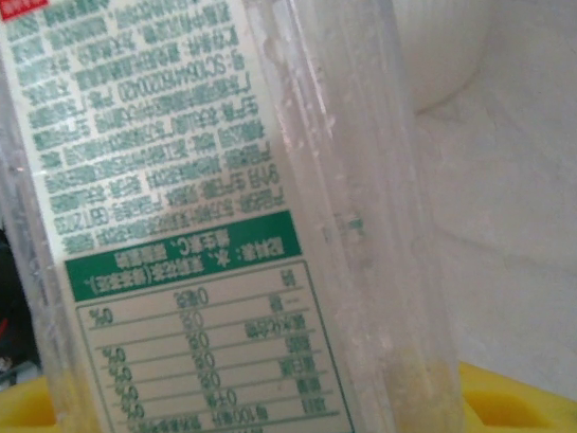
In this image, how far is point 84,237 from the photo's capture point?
6.1 centimetres

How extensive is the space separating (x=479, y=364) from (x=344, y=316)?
0.290 meters

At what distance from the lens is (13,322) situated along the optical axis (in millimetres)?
417

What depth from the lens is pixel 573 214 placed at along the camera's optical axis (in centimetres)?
35.2

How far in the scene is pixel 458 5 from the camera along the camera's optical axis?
1.211 ft

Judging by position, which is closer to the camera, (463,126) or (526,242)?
(526,242)

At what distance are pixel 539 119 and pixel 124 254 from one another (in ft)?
1.506

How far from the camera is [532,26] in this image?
0.497 metres

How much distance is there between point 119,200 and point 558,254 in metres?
0.366

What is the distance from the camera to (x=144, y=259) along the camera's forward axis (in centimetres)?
6.0

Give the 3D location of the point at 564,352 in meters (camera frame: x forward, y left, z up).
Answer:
(0.295, -0.191, -0.094)

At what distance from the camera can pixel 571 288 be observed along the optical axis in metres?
0.319

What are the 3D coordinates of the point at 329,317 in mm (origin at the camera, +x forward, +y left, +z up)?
(60, -6, -14)

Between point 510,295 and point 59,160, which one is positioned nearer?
point 59,160

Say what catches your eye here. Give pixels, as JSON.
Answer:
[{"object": "clear plastic bottle", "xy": [190, 172]}]

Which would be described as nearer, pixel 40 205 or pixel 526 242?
pixel 40 205

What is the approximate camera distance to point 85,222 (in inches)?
2.38
